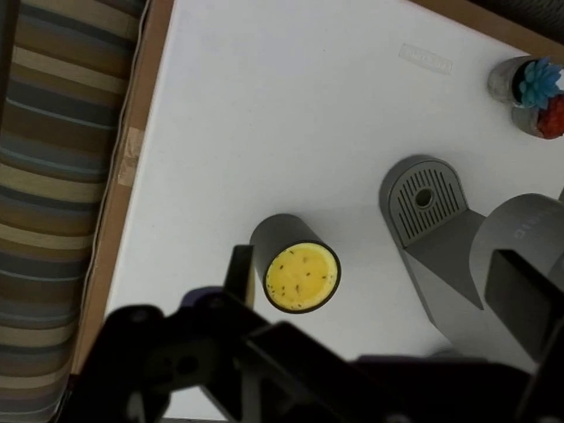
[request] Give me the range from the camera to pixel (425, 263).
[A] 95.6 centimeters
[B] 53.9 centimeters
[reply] B
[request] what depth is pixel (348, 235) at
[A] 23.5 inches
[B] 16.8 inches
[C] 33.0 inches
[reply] A
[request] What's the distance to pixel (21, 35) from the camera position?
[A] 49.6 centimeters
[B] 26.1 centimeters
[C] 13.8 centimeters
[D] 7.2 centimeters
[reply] A
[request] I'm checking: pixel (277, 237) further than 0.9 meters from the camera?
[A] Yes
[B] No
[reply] B
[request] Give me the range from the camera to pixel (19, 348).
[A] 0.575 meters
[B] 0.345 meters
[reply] A
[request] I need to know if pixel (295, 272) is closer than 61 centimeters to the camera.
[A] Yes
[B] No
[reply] A
